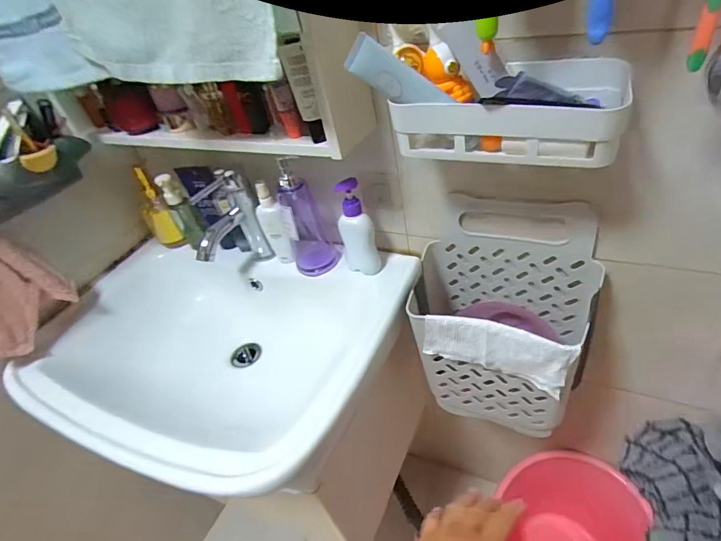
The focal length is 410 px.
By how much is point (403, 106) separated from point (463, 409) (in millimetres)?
519

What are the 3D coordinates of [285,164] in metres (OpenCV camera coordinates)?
(-0.107, -0.156, 0.621)

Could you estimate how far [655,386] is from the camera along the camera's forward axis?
65.2 centimetres

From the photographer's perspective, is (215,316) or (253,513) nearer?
(215,316)

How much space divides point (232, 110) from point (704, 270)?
26.19 inches

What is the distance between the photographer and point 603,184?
481 mm

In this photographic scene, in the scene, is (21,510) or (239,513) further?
(239,513)

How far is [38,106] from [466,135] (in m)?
0.566

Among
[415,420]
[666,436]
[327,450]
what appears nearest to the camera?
[666,436]

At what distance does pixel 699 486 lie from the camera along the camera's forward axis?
29.2 centimetres

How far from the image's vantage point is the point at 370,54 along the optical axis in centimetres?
39.4

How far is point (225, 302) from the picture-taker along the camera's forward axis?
0.856m

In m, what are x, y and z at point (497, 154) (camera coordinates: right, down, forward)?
(0.149, -0.126, 0.436)

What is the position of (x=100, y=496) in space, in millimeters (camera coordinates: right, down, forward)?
(-589, 517, 1009)

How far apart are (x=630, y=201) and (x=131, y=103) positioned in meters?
0.693

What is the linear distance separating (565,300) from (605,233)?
12.6 cm

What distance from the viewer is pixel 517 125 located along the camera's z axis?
15.59 inches

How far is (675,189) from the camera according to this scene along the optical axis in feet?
1.528

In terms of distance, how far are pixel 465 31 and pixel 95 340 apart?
30.06 inches

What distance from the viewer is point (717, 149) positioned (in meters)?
0.410

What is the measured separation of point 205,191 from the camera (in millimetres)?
704

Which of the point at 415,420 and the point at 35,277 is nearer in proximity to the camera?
the point at 35,277

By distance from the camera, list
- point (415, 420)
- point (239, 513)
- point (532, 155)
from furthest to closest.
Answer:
point (239, 513), point (415, 420), point (532, 155)
